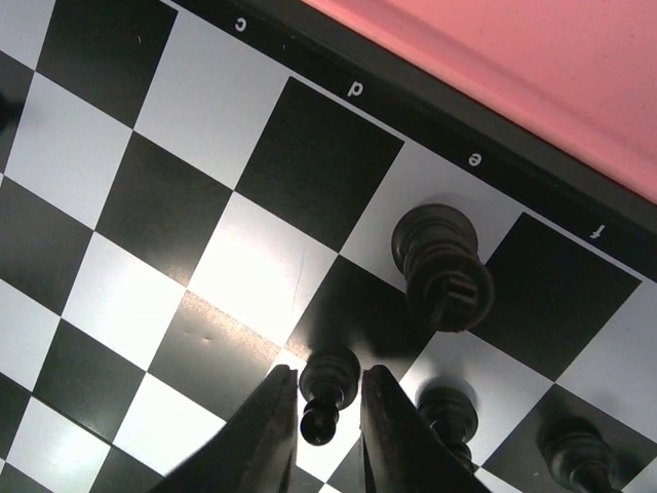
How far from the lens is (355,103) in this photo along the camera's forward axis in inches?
3.70

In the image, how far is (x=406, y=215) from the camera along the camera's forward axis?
9.5cm

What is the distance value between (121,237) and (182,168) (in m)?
0.028

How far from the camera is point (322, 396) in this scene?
97 millimetres

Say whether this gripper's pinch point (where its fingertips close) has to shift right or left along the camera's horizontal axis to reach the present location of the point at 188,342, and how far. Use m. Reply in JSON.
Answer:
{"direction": "left", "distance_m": 0.042}

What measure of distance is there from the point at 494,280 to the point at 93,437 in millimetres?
134

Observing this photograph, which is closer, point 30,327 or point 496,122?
point 496,122

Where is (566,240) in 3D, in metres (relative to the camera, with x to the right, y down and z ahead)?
(0.055, -0.001, 0.092)

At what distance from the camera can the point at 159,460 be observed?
12.8 centimetres

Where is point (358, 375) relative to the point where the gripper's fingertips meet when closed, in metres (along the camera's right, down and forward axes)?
(0.007, 0.001, 0.012)

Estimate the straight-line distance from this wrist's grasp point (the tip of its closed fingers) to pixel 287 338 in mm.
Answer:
21

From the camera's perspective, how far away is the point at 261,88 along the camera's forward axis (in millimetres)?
97

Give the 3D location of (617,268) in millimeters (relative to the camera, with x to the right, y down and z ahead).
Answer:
(67, 5, 92)

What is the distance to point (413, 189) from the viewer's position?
0.096m

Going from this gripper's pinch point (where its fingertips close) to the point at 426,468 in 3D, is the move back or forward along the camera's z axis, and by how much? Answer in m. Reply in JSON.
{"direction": "back", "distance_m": 0.043}

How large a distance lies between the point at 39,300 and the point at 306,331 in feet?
0.277

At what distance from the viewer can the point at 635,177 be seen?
0.089 m

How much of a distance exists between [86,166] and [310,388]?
0.085 meters

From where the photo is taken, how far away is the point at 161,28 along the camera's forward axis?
98mm

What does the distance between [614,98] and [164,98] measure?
0.111m

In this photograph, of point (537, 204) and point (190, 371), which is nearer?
point (537, 204)

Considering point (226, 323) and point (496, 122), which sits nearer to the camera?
point (496, 122)

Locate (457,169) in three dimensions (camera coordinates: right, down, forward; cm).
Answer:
(3.0, -1.8, 9.3)

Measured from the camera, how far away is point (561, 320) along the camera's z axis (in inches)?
3.81

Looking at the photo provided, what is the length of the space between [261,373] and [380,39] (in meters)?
0.092
